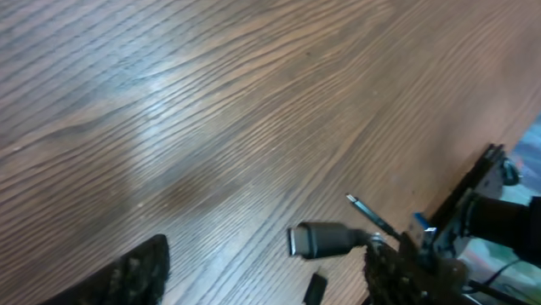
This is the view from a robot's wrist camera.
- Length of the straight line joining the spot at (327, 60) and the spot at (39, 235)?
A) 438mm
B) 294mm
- B) 294mm
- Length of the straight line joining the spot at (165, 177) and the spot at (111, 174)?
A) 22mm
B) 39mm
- B) 39mm
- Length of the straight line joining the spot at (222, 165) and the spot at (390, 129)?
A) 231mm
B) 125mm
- A) 231mm
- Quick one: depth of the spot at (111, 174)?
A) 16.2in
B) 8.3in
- B) 8.3in
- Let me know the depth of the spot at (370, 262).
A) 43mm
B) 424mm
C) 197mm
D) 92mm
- D) 92mm
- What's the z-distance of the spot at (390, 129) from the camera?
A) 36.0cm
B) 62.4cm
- A) 36.0cm
